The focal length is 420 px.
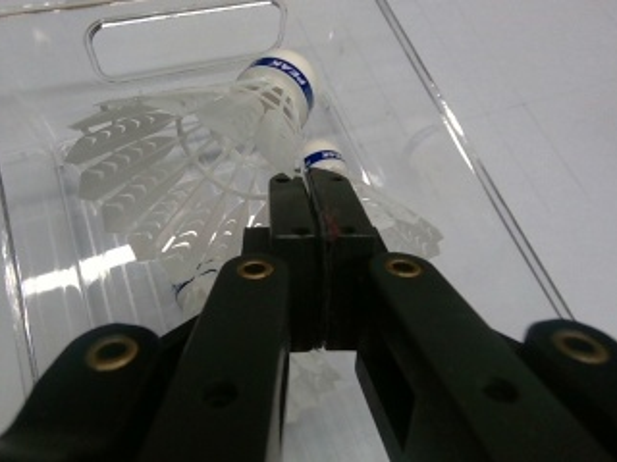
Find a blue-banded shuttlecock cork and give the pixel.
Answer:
[322,153]

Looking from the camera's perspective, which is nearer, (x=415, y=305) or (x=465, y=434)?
(x=465, y=434)

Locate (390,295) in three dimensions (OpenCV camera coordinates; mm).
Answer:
(14, 11, 73)

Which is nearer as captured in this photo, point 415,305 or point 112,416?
point 112,416

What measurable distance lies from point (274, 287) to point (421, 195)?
292 mm

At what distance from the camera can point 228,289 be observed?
7.3 cm

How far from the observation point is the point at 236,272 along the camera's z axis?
78 millimetres

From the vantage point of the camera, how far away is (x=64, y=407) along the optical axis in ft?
0.164

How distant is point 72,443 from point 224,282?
35mm

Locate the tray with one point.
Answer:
(4, 222)

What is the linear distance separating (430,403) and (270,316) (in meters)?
0.026

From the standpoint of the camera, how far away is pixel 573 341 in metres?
0.066

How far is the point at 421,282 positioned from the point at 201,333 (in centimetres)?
4.0

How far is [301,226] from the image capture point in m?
0.093

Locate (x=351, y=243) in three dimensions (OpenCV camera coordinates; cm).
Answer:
(0.9, 0.3, 8.8)

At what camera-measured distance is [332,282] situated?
0.089 metres

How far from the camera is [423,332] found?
6.4 cm

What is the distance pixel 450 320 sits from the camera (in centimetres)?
6.7
